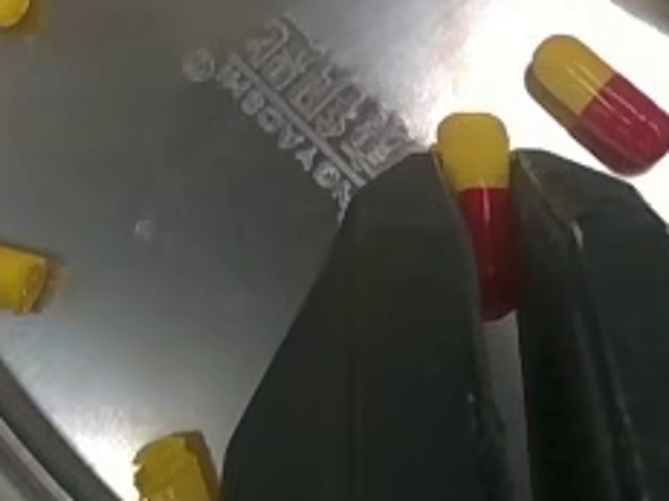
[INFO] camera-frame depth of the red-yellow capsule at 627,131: 13 centimetres
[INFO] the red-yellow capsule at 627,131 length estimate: 2 centimetres
